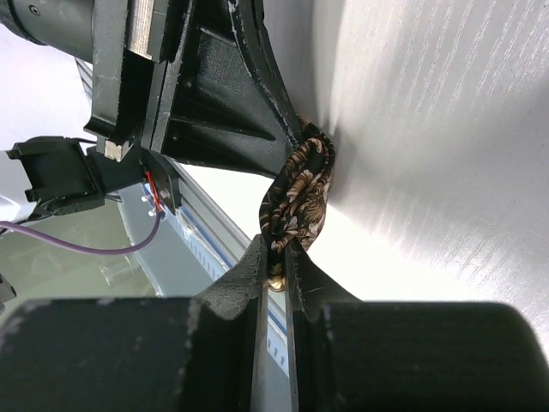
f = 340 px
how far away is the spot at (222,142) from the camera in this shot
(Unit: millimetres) It's roughly 171 millimetres from the lens.
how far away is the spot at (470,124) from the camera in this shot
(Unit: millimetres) It's roughly 126 millimetres from the lens.
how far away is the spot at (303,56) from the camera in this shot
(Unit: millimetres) It's roughly 181 millimetres from the lens.
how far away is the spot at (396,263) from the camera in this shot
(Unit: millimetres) It's roughly 182 millimetres from the lens.
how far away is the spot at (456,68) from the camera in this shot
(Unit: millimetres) It's roughly 122 millimetres from the lens.
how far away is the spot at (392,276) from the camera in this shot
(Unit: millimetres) It's roughly 188 millimetres from the lens.
